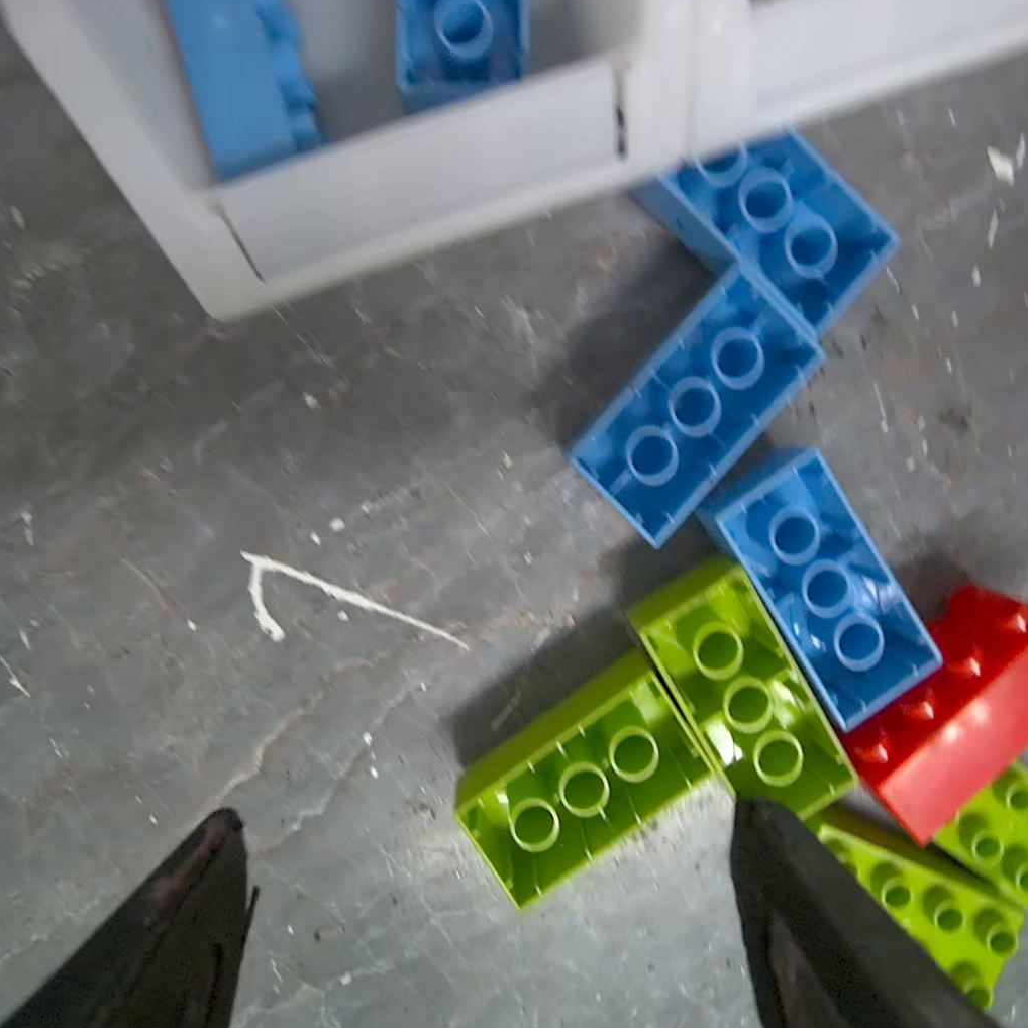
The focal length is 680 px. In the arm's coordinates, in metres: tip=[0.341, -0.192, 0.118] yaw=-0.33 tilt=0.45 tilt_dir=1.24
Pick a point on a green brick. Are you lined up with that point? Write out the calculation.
Green brick: pixel (590, 772)
Going straight down, the gripper lands at: (490, 645)
Error right in the picture ≈ 0.026 m
Error up in the picture ≈ -0.028 m
Picture right, in the arm's axes = (cos(yaw), sin(yaw)) = (cos(-0.33), sin(-0.33)) = (0.946, -0.324)
Picture up, in the arm's axes = (-sin(yaw), cos(yaw)) = (0.324, 0.946)
Move = error right × picture right + error up × picture up = 0.026 × (0.946, -0.324) + (-0.028) × (0.324, 0.946) = (0.016, -0.035) m
New position = tip + move = (0.341, -0.192) + (0.016, -0.035) = (0.357, -0.227) m
Distance to move = √(0.016² + (-0.035)²) = 0.038 m
Lined up (within 0.02 m)? 0.038 ≥ 0.02, so no
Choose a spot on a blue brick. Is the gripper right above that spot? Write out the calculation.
Blue brick: pixel (785, 524)
Going straight down, the gripper lands at: (490, 645)
Error right in the picture ≈ 0.079 m
Error up in the picture ≈ 0.035 m
Picture right, in the arm's axes = (cos(yaw), sin(yaw)) = (cos(-0.33), sin(-0.33)) = (0.946, -0.324)
Picture up, in the arm's axes = (-sin(yaw), cos(yaw)) = (0.324, 0.946)
Move = error right × picture right + error up × picture up = 0.079 × (0.946, -0.324) + 0.035 × (0.324, 0.946) = (0.086, 0.008) m
New position = tip + move = (0.341, -0.192) + (0.086, 0.008) = (0.427, -0.184) m
Distance to move = √(0.086² + 0.008²) = 0.086 m
Lined up (within 0.02 m)? 0.086 ≥ 0.02, so no
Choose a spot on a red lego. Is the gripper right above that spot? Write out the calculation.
Red lego: pixel (939, 742)
Going straight down, the gripper lands at: (490, 645)
Error right in the picture ≈ 0.113 m
Error up in the picture ≈ -0.016 m
Picture right, in the arm's axes = (cos(yaw), sin(yaw)) = (cos(-0.33), sin(-0.33)) = (0.946, -0.324)
Picture up, in the arm's axes = (-sin(yaw), cos(yaw)) = (0.324, 0.946)
Move = error right × picture right + error up × picture up = 0.113 × (0.946, -0.324) + (-0.016) × (0.324, 0.946) = (0.102, -0.052) m
New position = tip + move = (0.341, -0.192) + (0.102, -0.052) = (0.443, -0.244) m
Distance to move = √(0.102² + (-0.052)²) = 0.114 m
Lined up (within 0.02 m)? 0.114 ≥ 0.02, so no
